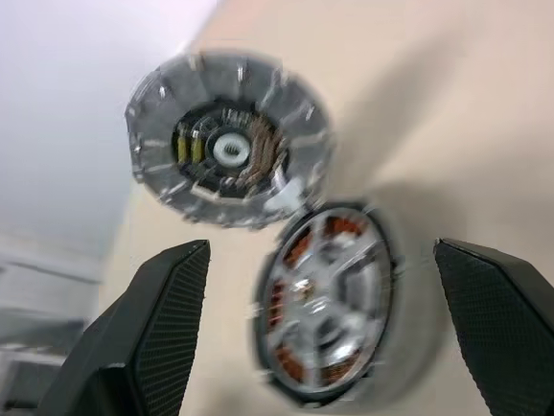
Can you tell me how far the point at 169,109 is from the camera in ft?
0.507

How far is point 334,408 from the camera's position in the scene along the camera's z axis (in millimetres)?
140

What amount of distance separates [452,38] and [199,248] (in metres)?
0.169

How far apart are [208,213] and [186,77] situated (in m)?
0.073

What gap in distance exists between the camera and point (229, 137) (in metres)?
0.169

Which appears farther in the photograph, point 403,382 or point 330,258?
point 330,258

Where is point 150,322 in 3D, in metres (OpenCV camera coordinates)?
(-0.021, 0.019, 0.064)

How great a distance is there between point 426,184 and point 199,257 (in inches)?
4.69

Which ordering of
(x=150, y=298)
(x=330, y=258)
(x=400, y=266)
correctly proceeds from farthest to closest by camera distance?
(x=330, y=258) → (x=400, y=266) → (x=150, y=298)

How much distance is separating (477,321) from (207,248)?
0.217 feet

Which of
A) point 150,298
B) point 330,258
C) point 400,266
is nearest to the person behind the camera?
point 150,298

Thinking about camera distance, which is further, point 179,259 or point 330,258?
point 330,258

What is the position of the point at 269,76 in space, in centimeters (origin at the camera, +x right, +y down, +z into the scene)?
(-0.3, -5.0, 14.4)

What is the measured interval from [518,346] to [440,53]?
0.165 meters

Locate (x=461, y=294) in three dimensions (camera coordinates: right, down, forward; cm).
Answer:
(4.4, 2.1, 8.9)

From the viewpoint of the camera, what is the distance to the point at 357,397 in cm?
13.1

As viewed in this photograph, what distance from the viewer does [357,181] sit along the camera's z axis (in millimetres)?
210

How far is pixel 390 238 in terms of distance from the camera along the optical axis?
14.5 cm

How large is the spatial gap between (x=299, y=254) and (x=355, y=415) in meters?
0.075

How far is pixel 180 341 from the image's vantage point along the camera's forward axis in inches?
3.03

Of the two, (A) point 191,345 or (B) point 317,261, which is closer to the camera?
(A) point 191,345

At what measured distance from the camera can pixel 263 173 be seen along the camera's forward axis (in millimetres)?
181

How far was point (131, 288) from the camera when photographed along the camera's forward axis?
7.3cm
